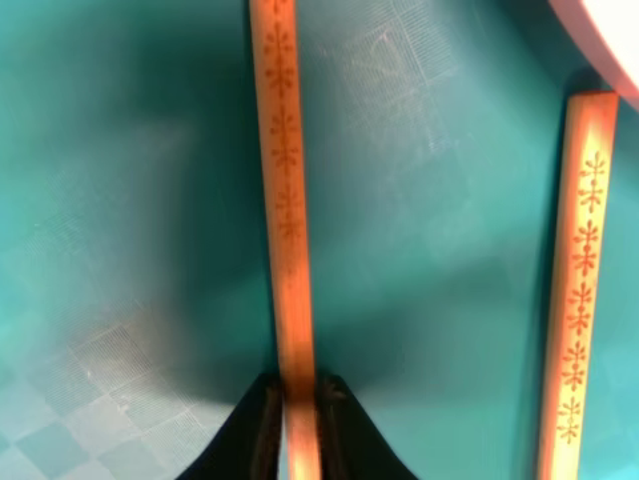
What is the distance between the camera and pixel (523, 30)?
8.1 cm
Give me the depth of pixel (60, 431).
9.4 cm
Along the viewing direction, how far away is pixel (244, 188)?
8.4 cm
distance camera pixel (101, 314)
8.7 cm
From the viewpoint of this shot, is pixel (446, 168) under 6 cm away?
No
